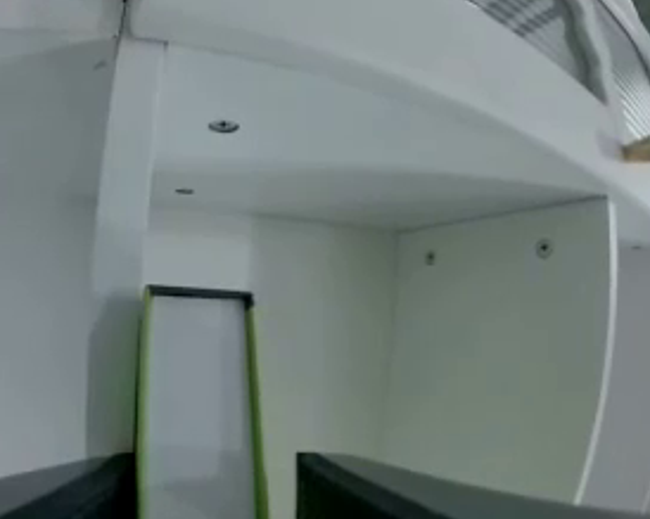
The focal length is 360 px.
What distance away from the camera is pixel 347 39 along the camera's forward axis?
0.392ft

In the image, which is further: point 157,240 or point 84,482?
point 157,240

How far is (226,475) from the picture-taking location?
0.076 metres

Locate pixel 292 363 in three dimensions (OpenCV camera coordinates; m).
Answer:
(-0.032, 0.113, 0.379)

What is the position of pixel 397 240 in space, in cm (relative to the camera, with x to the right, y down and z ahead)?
(9.0, -2.4, 45.8)

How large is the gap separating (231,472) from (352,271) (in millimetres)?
353

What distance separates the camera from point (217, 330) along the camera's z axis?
0.298 ft

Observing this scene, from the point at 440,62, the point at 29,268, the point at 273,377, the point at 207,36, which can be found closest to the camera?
the point at 207,36

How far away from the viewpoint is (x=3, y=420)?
0.755 feet

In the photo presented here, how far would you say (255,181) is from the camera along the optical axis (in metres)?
0.258

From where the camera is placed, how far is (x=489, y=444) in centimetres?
31.4

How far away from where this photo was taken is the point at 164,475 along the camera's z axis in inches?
2.73

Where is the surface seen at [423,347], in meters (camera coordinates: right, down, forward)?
(0.113, 0.097, 0.406)

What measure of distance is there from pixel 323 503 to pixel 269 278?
29.9 cm

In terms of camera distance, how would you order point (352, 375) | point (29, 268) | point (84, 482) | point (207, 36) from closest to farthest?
1. point (84, 482)
2. point (207, 36)
3. point (29, 268)
4. point (352, 375)

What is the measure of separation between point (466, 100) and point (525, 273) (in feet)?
0.702

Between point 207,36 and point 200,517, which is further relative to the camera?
point 207,36

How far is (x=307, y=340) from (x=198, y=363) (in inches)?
12.19

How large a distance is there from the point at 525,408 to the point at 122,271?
1.095 feet

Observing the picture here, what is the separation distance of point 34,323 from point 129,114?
0.931ft

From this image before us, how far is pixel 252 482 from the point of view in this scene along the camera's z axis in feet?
0.253

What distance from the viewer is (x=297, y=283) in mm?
388

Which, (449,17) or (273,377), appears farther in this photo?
(273,377)
